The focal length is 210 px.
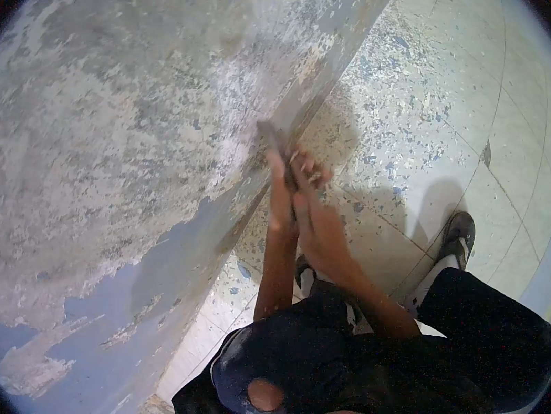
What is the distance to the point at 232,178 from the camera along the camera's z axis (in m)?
0.301

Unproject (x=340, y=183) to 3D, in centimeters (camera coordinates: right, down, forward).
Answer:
(14.9, -5.4, 47.1)

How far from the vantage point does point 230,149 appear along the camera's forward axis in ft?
0.799

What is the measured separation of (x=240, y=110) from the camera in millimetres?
207

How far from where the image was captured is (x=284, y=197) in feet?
0.924

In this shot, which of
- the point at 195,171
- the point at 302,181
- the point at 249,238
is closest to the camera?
the point at 195,171

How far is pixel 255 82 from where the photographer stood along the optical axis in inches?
7.58

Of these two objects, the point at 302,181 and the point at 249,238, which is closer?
the point at 302,181

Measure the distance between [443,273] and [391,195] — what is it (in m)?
0.227

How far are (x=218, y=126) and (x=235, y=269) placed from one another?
0.472 m

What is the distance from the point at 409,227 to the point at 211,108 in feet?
1.606

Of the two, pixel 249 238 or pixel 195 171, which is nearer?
pixel 195 171

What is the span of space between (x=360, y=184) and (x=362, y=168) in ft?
0.119

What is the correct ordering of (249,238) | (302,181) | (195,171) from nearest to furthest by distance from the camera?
(195,171), (302,181), (249,238)

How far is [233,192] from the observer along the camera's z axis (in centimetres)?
33.7

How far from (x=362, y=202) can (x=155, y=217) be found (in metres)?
0.425

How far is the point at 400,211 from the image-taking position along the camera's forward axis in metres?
0.443

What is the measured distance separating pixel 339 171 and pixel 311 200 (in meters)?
0.226

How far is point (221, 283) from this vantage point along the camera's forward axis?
60.6 centimetres

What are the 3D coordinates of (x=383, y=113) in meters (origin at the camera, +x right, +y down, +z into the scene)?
(0.253, -0.220, 0.414)

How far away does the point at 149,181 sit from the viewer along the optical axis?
14.9cm

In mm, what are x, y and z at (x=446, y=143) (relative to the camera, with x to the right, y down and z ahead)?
(419, -158, 376)

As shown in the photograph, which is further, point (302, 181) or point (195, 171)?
point (302, 181)
